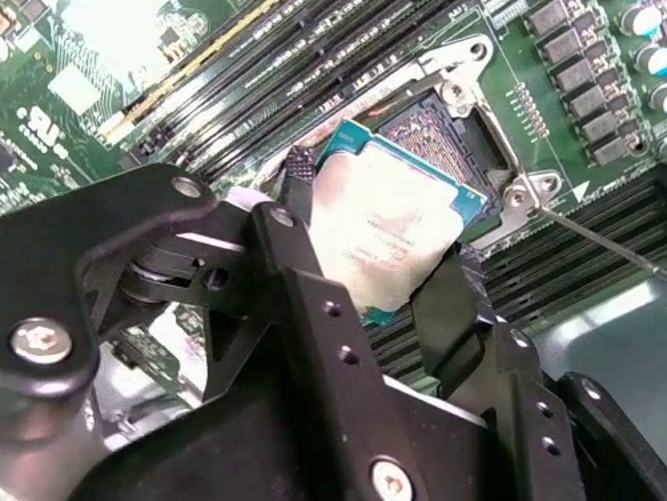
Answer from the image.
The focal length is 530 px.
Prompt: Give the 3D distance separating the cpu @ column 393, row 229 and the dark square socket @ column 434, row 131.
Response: 2.0 inches

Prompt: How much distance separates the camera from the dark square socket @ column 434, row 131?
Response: 7.1 inches

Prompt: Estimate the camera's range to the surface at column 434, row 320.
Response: 5.6 inches

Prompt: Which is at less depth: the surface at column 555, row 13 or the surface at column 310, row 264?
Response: The surface at column 310, row 264

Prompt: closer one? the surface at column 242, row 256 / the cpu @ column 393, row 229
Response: The surface at column 242, row 256

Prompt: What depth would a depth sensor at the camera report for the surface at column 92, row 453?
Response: 2.4 inches

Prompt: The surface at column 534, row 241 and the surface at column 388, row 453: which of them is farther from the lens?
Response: The surface at column 534, row 241

